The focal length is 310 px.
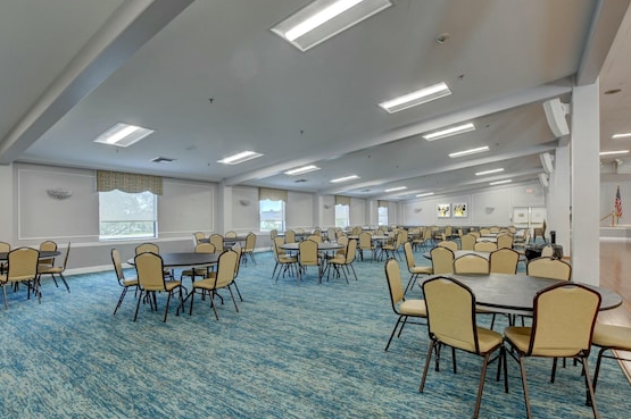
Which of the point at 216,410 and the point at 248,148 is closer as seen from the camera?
the point at 216,410

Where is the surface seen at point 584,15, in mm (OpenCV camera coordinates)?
(2463, -1772, 2864)

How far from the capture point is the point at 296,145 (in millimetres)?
6659

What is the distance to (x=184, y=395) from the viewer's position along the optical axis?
2.06m

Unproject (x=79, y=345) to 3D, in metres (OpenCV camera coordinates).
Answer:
(-2.25, 1.30, 2.92)

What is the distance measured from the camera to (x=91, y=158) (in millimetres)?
6626

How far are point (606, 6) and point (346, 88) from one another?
95.5 inches

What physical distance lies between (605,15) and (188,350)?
15.3 feet

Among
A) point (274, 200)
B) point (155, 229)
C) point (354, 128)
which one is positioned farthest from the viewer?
point (274, 200)

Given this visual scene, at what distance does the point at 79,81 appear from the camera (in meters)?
2.97

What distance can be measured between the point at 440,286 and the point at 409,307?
2.57ft

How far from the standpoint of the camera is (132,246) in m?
8.03

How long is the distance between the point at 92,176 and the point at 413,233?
33.1ft

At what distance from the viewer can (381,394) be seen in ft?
6.67

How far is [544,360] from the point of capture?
2.53 metres

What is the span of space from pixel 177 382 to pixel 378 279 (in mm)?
4321

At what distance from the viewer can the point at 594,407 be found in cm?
172

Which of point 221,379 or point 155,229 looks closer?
point 221,379

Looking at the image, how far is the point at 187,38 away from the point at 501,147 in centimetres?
839

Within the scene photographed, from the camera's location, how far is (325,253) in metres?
6.63

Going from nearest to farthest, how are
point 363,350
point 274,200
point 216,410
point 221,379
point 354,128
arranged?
point 216,410
point 221,379
point 363,350
point 354,128
point 274,200

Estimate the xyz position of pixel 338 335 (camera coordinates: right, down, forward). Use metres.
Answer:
(0.23, 1.29, 3.11)

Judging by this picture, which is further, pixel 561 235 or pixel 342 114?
pixel 561 235
